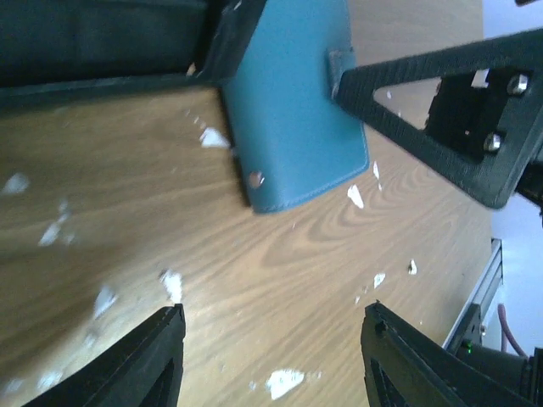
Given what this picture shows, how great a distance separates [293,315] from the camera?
173mm

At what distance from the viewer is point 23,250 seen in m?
0.089

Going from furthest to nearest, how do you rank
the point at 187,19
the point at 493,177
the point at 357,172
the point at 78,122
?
the point at 357,172
the point at 493,177
the point at 78,122
the point at 187,19

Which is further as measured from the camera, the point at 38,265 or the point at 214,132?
the point at 214,132

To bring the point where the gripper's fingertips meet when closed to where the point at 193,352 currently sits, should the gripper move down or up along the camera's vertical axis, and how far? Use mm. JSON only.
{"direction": "down", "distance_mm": 22}

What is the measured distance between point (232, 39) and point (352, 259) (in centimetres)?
16.4

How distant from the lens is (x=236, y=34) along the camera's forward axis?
8.6 cm

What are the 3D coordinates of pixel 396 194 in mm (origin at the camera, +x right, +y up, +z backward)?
(100, 10, -264)

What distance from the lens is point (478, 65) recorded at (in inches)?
4.66

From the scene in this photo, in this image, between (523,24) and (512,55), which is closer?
(512,55)

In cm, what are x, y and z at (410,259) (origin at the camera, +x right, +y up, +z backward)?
(12.1, -4.5, -28.8)

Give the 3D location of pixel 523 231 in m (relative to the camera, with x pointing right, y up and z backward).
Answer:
(0.436, -0.041, -0.566)

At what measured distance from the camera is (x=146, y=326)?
79 mm

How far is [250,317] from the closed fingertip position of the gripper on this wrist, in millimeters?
59

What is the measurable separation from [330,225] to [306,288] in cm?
4.1

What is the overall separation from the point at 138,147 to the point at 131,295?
5.0 centimetres

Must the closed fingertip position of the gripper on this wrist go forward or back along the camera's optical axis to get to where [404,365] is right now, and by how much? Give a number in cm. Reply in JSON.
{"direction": "back", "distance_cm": 2.7}

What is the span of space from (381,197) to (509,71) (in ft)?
0.433

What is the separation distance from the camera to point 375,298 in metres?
0.241

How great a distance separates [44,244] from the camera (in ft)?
0.304

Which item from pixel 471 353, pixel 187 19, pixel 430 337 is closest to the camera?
pixel 187 19

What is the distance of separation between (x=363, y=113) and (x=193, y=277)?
9.8 cm

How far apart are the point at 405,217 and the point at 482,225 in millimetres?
295

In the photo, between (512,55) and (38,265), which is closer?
(38,265)

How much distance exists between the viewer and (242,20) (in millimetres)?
83

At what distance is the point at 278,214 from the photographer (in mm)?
163

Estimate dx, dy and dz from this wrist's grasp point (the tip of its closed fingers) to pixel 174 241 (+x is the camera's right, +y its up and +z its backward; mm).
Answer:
(-36, 22, -27)
